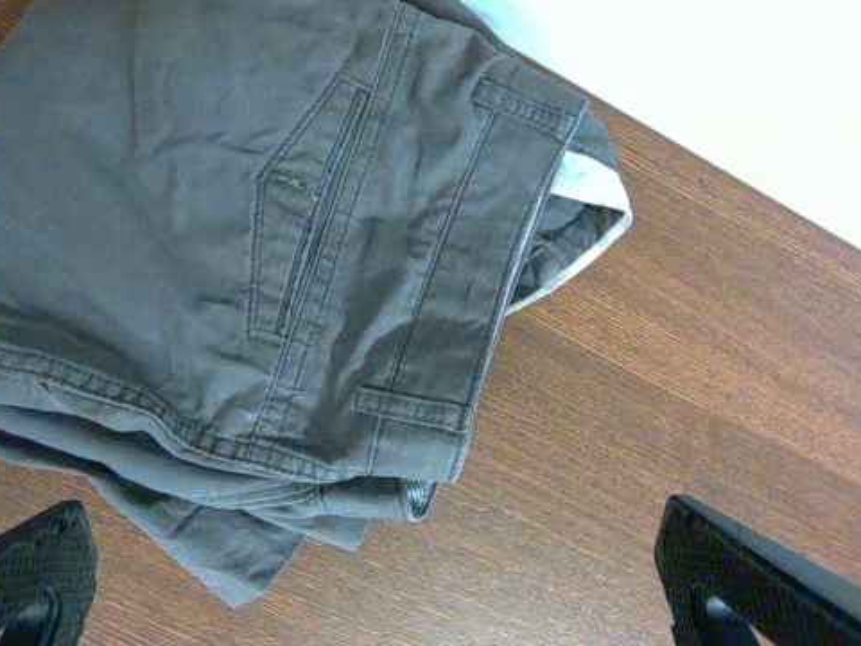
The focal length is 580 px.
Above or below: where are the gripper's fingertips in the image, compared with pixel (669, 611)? above
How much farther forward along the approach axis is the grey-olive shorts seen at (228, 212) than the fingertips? 180mm
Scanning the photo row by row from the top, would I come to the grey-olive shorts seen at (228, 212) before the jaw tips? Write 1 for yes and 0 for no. 1
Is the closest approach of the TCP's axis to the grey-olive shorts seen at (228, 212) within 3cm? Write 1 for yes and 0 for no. 0
